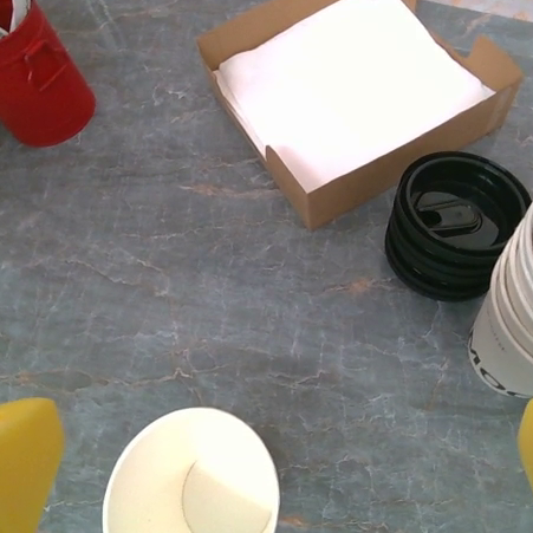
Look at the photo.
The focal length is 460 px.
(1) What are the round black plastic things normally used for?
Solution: They are lids that cover drinks to help prevent spills.
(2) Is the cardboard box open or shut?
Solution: Open
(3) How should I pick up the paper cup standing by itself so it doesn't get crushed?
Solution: Grip its sides gently
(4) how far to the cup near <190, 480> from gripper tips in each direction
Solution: 59 millimeters left; 175 millimeters down; 117 millimeters forward
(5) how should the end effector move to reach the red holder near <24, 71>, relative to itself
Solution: 225 millimeters left; 35 millimeters up; 345 millimeters forward
